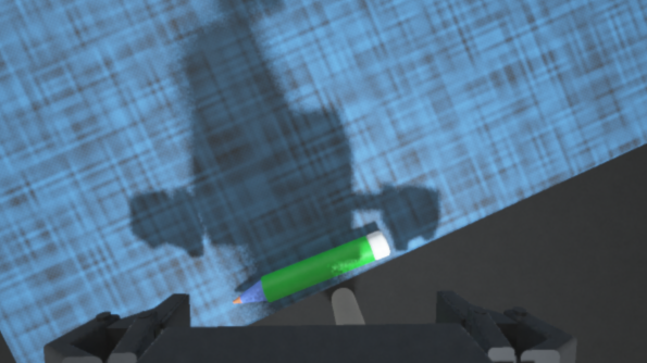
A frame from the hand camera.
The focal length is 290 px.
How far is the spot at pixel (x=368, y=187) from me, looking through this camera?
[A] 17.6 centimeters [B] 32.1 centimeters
A
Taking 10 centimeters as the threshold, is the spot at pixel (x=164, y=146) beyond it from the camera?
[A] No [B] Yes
B
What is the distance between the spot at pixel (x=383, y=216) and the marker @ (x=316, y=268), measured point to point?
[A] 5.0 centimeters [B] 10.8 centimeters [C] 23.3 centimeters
A
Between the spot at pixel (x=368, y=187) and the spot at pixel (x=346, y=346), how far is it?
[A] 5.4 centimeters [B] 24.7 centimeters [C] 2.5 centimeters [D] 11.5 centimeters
D
